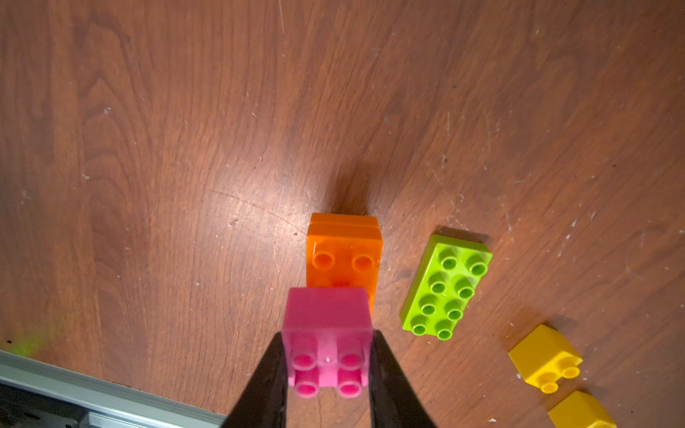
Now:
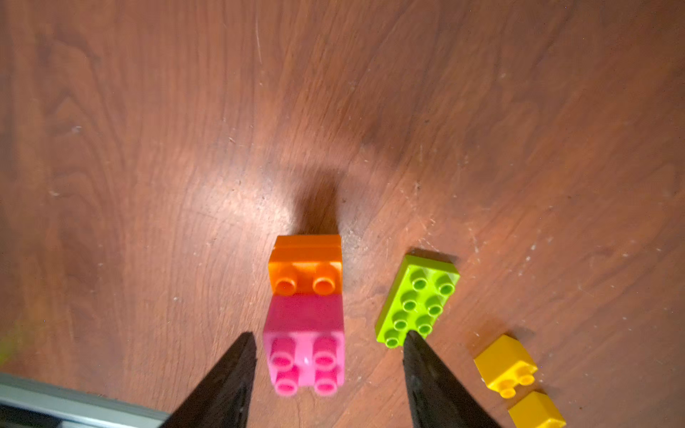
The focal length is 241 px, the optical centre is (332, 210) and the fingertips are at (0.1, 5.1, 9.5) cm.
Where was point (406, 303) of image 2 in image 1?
[434, 285]
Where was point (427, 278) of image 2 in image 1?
[457, 257]
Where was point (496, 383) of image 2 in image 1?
[535, 378]
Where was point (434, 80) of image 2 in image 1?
[462, 41]
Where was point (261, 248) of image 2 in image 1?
[283, 229]
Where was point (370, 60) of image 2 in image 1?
[394, 23]
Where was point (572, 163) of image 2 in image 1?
[617, 126]
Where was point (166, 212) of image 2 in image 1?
[190, 193]
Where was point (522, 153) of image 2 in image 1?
[559, 118]
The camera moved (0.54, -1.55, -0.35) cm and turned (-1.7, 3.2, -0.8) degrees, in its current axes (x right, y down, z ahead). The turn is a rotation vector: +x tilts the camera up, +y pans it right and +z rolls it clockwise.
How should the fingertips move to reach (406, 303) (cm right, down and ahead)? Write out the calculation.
Match in image 1: (434, 285)
Lens distortion: small, but non-square pixels can throw off triangulation
Depth by eye: about 14.2 cm
Right of the camera: about 4.4 cm
Down from the camera: about 5.1 cm
Offset = (right, down, depth) - fingertips = (4.4, 5.1, 14.2) - (0.1, 5.1, 9.5) = (4.3, 0.0, 4.7) cm
Is that point where the fingertips would close? no
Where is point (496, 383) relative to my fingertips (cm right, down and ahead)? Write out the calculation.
Match in image 1: (535, 378)
Lens distortion: small
Without the rotation = (535, 378) rotated by (1.7, -3.2, 0.8) degrees = (507, 363)
Disparity in y = 363 - 383 = -20 px
Pixels from centre = 363 - 210 = 153 px
Depth = (focal length * move down - pixels from centre * move ahead) / disparity = (241 * (-1.55) - 153 * (-0.35)) / (-20) = (-373.55 - (-53.55)) / (-20) = -320 / (-20) = 16.0 cm
Right of the camera: about 11.0 cm
Down from the camera: about 10.8 cm
Offset = (right, down, depth) - fingertips = (11.0, 10.8, 16.0) - (0.1, 5.1, 9.5) = (10.9, 5.7, 6.5) cm
Is that point where the fingertips would close? no
